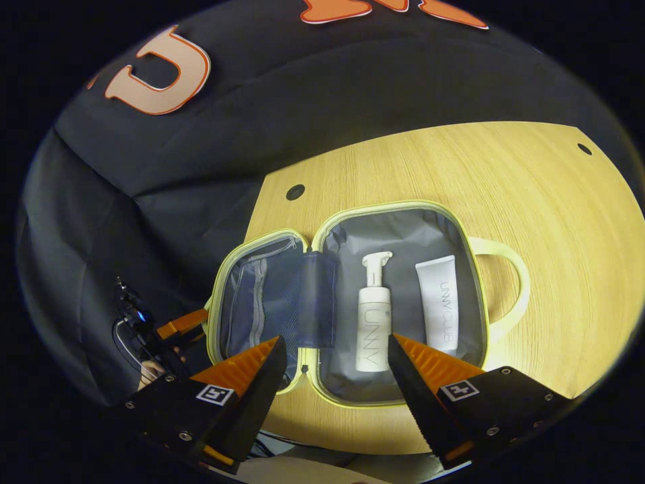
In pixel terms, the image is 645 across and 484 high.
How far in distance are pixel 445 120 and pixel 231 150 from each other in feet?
1.766

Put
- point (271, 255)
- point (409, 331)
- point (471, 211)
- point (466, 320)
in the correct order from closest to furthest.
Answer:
point (466, 320) → point (409, 331) → point (471, 211) → point (271, 255)

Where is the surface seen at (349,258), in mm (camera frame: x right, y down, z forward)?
(44, 31, 360)

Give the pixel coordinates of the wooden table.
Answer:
(544,202)

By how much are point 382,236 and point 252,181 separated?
0.452 m

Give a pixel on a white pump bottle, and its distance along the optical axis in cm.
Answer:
(373, 323), 25.0 cm

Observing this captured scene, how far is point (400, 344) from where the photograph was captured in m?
0.124

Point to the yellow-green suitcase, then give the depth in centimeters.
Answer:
[396,216], 31.2 centimeters

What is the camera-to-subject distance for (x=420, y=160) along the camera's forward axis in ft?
1.357

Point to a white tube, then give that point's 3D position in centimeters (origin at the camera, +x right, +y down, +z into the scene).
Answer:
(441, 302), at (15.3, 8.8, 24.1)

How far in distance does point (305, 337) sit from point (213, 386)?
0.641 ft

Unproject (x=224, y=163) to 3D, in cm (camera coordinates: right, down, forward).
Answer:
(-26.5, -24.3, 51.0)

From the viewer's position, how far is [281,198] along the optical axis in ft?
1.825

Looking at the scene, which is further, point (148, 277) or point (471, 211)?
point (148, 277)

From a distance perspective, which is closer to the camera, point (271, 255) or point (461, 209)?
point (461, 209)

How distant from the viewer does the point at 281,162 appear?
54.9cm

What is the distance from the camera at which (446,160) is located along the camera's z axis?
0.382 m

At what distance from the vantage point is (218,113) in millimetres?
352

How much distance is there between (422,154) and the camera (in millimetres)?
419

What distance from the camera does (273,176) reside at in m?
0.638

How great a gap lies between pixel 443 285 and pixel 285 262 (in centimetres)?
26.2
